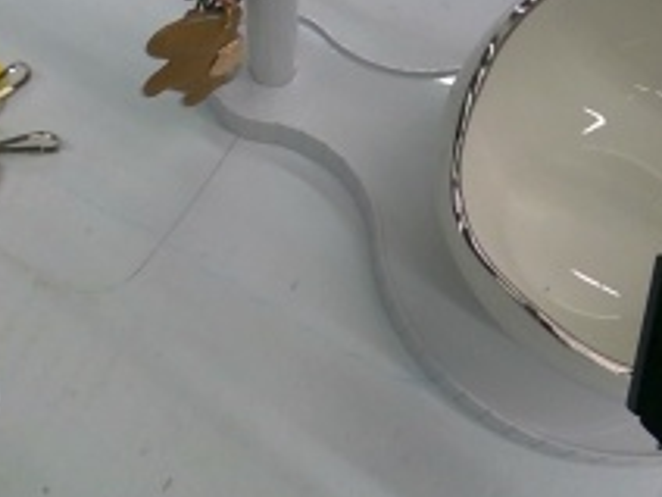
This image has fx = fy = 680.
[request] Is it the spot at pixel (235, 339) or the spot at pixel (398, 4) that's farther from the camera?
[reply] the spot at pixel (398, 4)
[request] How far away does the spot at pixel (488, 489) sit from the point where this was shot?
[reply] ~24.6 cm
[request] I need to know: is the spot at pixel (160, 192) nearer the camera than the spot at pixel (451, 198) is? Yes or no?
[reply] no
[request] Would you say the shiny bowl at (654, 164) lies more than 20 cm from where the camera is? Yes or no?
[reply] yes
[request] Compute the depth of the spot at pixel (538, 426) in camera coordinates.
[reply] ~24.2 cm
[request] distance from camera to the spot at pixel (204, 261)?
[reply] ~26.8 cm
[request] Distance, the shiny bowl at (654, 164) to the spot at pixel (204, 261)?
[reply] ~16.8 cm
